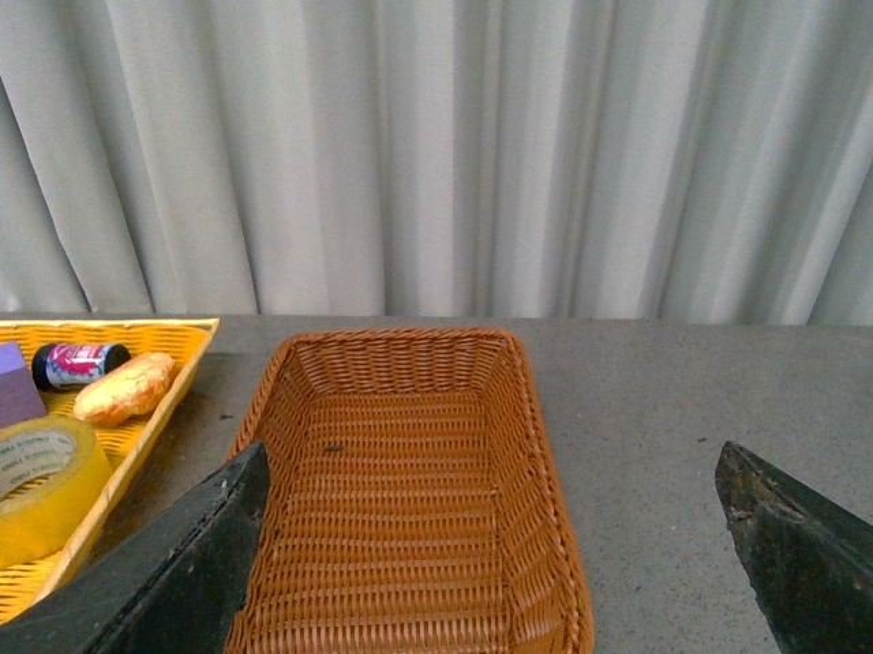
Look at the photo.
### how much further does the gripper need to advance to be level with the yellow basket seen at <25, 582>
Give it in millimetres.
160

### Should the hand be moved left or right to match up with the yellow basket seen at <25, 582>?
left

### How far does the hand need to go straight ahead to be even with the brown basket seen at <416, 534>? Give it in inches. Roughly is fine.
8

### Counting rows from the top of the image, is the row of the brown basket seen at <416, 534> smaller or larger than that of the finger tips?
larger

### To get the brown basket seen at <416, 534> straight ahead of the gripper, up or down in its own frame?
down

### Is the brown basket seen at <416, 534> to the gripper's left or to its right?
left

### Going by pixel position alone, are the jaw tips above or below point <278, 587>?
above

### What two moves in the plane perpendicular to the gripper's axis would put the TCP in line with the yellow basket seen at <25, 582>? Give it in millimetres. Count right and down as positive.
[-294, 267]

